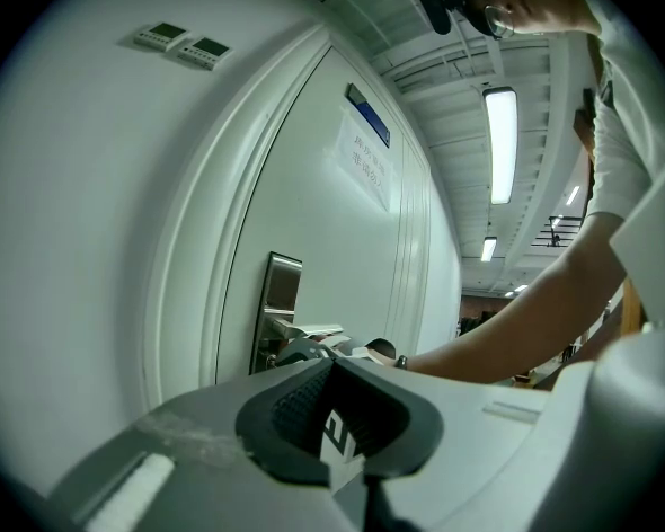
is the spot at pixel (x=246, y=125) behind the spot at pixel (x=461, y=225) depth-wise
No
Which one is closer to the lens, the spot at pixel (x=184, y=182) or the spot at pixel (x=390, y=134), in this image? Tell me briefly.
The spot at pixel (x=184, y=182) is the nearer one.
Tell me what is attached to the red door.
The door is actually white or pale grey, and it has a sheet of paper and a dark blue sign on it.
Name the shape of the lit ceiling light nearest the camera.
A long rectangle
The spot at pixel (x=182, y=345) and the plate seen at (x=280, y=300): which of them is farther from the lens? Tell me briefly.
The plate seen at (x=280, y=300) is more distant.
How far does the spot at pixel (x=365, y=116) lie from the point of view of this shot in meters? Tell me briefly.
It's 0.512m away.
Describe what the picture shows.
A fisheye view over a grey and black gripper shows a person's arm reaching toward the handle of a pale door in an indoor space with ceiling lights.
